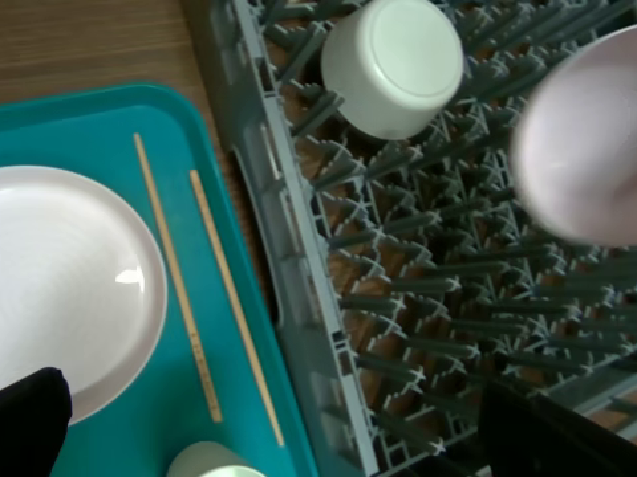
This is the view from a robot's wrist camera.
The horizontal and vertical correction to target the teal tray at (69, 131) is 16.1 centimeters to the left and 0.0 centimeters up.
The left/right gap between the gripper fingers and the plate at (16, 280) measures 18.7 centimeters to the left.
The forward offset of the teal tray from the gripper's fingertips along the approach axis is 26.8 centimeters.
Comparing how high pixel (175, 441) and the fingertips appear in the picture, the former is lower.
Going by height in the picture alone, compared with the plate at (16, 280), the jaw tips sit lower.
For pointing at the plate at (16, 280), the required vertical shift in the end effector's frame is down.
